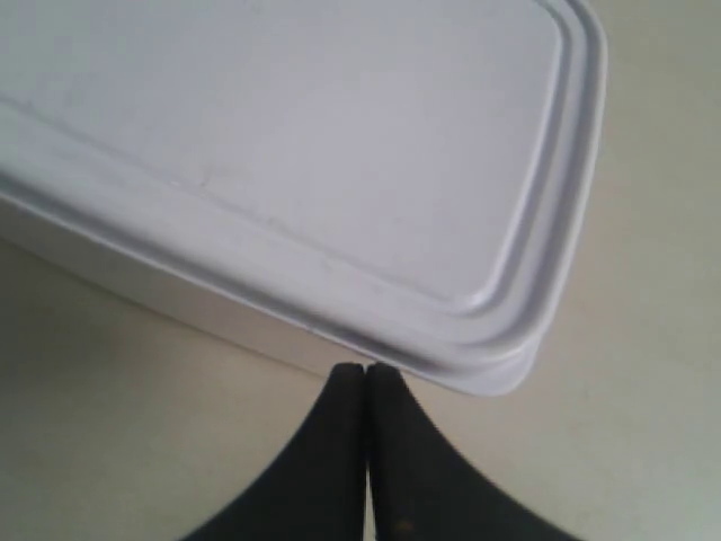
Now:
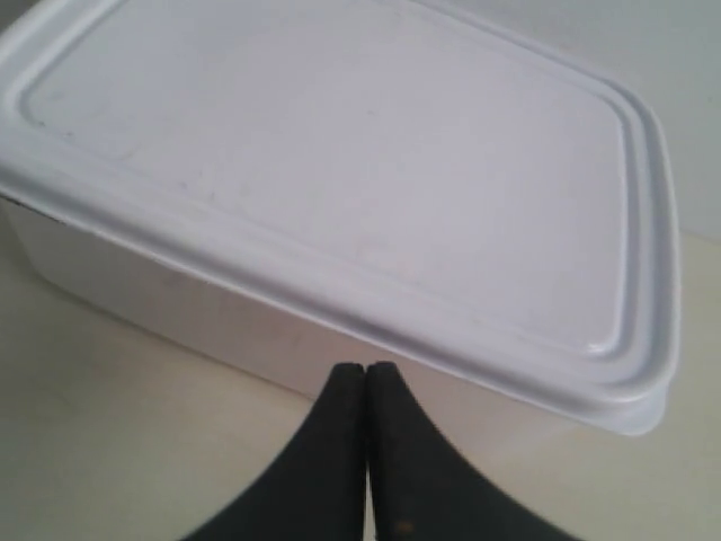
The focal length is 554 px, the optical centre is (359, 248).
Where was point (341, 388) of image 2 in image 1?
on the gripper
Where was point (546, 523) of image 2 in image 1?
on the gripper
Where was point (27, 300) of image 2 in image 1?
out of view
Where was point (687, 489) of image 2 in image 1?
[661, 123]
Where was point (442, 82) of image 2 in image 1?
out of view
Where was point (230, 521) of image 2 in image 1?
on the gripper
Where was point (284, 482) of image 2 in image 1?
on the gripper
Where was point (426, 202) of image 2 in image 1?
out of view
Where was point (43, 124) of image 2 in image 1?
out of view
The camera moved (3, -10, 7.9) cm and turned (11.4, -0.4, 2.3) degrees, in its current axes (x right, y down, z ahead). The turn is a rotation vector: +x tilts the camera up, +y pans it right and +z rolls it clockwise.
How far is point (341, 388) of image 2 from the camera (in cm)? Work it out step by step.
In image 1: it moves with the camera, so can't triangulate
Depth ≈ 10.3 cm
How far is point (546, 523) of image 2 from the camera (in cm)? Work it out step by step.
In image 1: it moves with the camera, so can't triangulate
Depth ≈ 6.4 cm
